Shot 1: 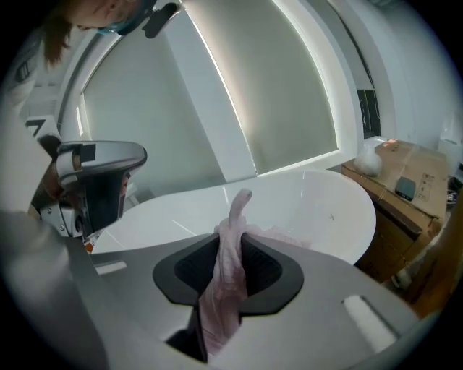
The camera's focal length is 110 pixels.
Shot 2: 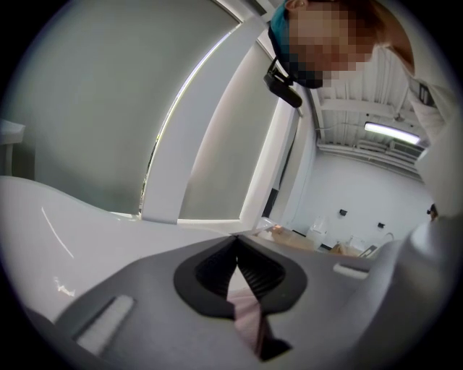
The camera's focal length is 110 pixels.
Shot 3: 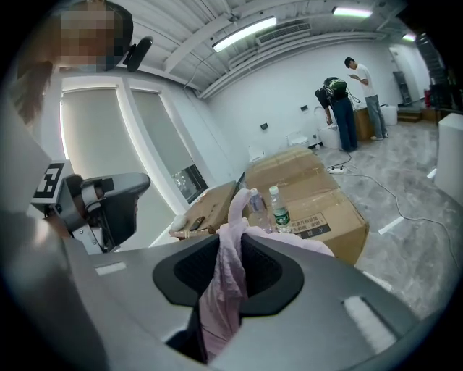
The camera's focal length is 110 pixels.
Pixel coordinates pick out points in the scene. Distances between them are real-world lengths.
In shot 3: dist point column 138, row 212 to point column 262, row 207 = 1202 millimeters
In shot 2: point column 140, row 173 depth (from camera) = 513 millimeters
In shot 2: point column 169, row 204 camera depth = 541 millimeters
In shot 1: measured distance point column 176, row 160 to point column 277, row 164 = 810 millimeters
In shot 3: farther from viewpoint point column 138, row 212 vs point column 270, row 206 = point column 138, row 212
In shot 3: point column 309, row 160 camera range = 610 millimeters
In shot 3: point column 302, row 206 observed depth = 521 millimeters
